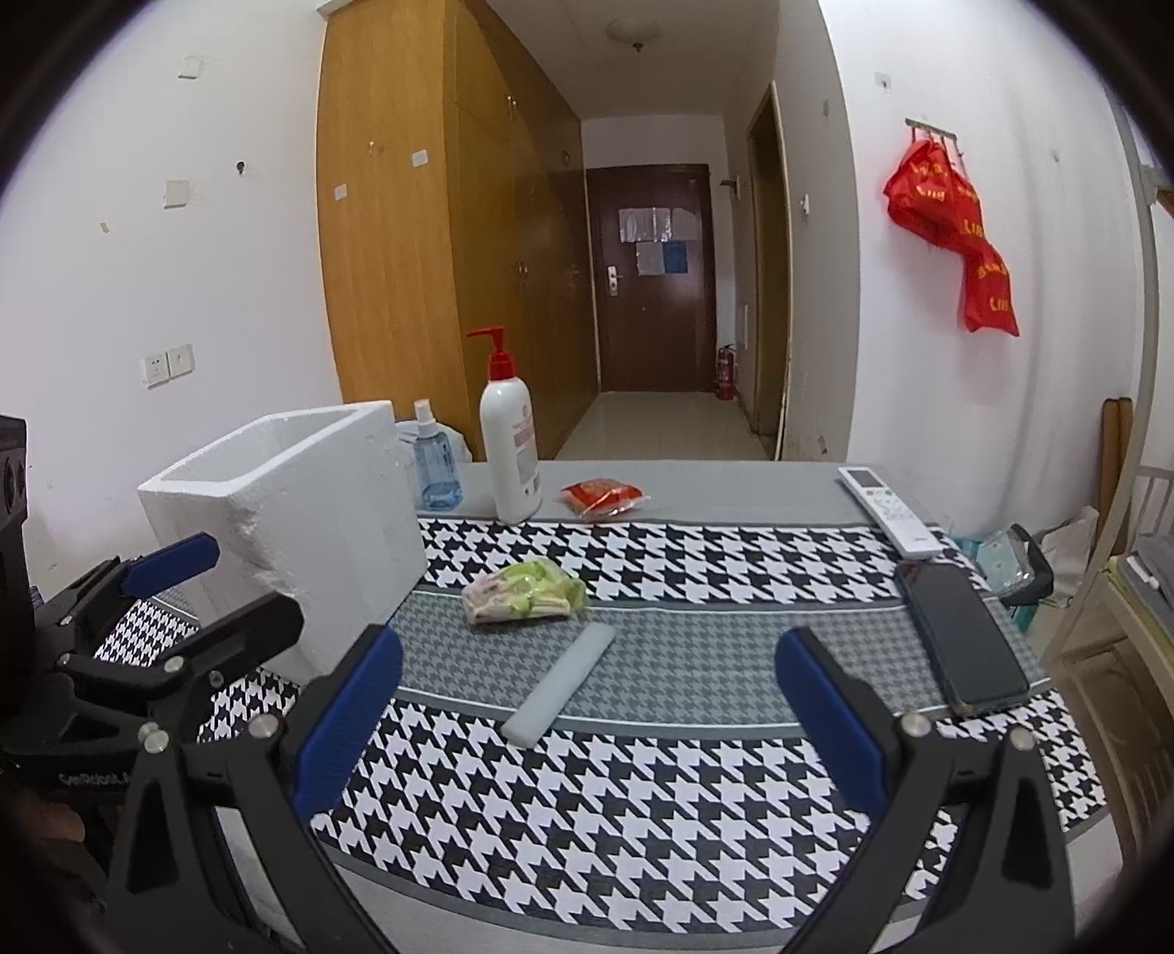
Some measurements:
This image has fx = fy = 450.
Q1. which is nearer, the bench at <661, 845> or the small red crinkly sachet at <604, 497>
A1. The bench

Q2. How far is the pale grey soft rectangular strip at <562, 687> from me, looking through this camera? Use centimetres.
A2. 25.6 cm

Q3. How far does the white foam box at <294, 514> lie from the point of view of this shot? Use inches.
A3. 9.1 in

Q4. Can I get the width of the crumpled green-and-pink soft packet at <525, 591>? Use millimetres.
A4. 44 mm

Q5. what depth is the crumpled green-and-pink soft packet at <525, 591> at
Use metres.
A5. 0.320 m

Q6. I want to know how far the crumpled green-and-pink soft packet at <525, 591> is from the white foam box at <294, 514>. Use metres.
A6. 0.170 m

